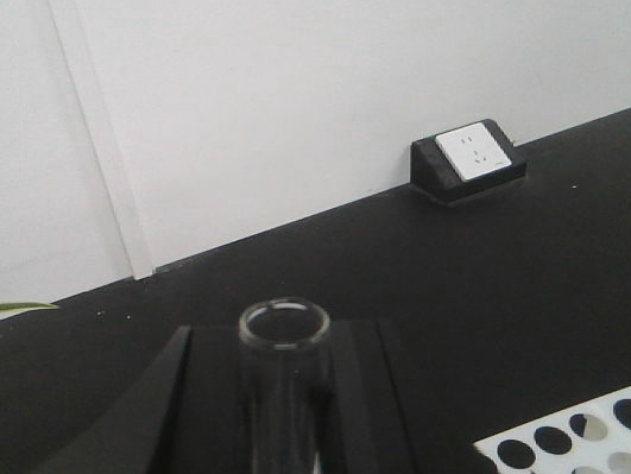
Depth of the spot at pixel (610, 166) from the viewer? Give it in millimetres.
Approximately 910 millimeters.
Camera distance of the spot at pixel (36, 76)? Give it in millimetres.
It's roughly 616 millimeters from the lens.
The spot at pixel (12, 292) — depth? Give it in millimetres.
About 714 millimeters.
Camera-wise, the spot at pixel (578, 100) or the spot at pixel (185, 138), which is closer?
Closer: the spot at pixel (185, 138)
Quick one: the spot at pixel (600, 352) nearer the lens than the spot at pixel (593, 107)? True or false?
True.
